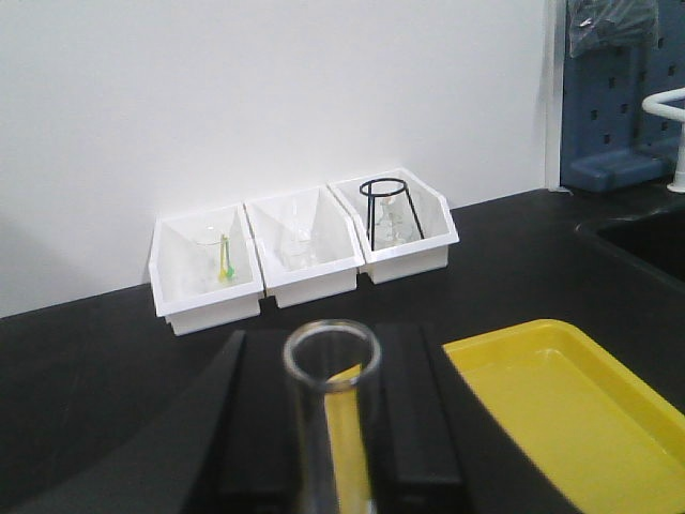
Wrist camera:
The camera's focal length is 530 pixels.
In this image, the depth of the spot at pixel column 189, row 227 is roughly 37.0in.
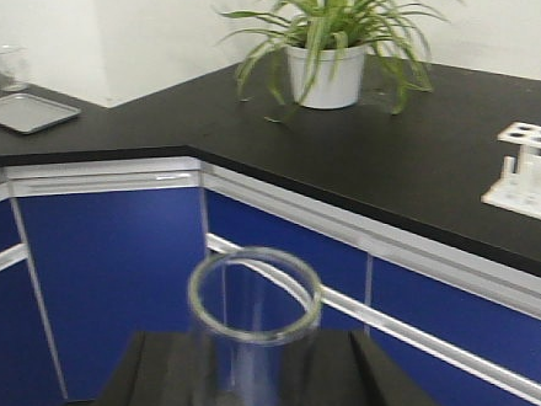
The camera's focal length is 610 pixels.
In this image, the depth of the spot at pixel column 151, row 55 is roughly 54.2in.
